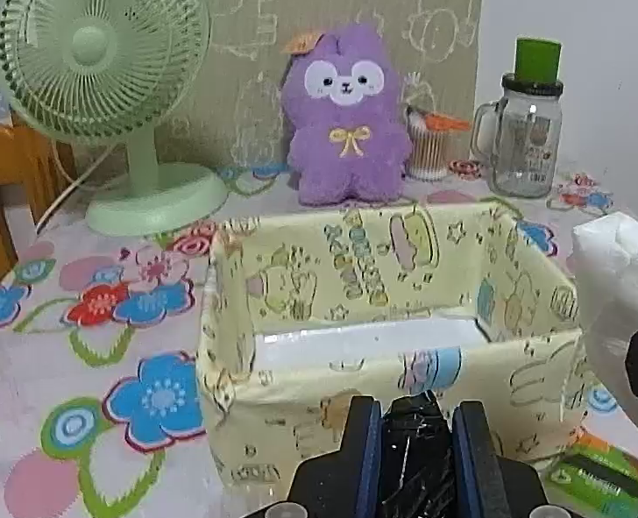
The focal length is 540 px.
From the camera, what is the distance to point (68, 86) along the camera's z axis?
0.434 m

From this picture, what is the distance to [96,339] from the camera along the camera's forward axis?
0.402m

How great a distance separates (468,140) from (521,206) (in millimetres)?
168

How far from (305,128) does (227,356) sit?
14.33 inches

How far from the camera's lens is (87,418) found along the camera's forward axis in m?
0.331

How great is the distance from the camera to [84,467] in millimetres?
296

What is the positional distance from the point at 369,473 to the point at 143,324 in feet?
1.186

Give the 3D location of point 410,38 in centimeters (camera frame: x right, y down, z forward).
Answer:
(11.0, -28.5, 64.7)

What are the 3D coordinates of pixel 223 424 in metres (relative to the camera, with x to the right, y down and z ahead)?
(-0.044, 0.072, 0.229)

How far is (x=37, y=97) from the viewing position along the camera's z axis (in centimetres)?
44.2

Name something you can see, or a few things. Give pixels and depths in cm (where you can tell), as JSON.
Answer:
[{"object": "green desk fan", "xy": [103, 57], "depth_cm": 42.5}, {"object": "crumpled black plastic bag", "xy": [419, 504], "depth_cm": 10.1}, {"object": "yellow cartoon-print fabric box", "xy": [388, 355]}, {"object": "purple plush toy", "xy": [349, 118], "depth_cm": 57.5}, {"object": "cardboard sheet", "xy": [344, 13], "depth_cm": 63.0}]

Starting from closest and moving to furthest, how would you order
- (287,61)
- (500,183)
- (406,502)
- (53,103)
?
(406,502) < (53,103) < (500,183) < (287,61)

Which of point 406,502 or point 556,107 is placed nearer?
point 406,502

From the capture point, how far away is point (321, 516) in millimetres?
79

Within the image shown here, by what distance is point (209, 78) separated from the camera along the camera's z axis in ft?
2.178

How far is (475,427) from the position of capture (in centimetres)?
10.2

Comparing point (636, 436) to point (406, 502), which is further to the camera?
point (636, 436)

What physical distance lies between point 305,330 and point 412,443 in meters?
0.270
